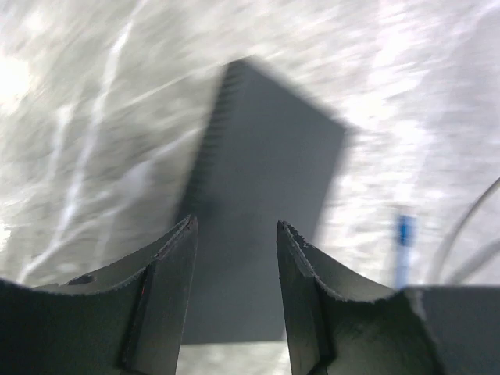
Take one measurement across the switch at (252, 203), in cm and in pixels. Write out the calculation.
Actual span ≈ 15.4 cm
Opposite edges: (209, 343), (289, 89)
Apparent span = √((289 - 209)² + (343 - 89)²) = 266 px
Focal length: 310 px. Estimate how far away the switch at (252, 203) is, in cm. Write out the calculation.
Distance = focal length × actual span / apparent span = 310 × 15.4 / 266 = 17.9 cm
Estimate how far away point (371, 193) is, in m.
0.283
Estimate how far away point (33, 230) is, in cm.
13.8
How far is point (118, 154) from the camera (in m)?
0.153
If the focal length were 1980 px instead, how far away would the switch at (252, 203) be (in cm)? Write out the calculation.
Distance = focal length × actual span / apparent span = 1980 × 15.4 / 266 = 114.6 cm
